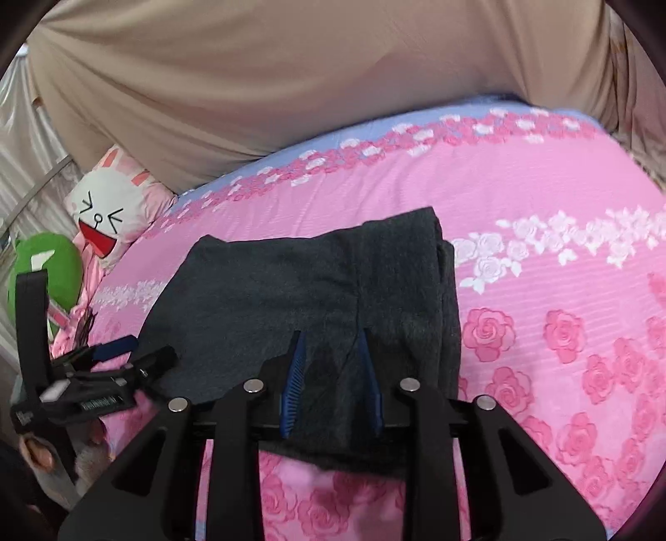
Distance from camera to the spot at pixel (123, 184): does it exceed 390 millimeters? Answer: Yes
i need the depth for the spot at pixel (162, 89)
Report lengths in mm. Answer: 374 millimeters
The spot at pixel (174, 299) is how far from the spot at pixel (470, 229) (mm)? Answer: 314 millimeters
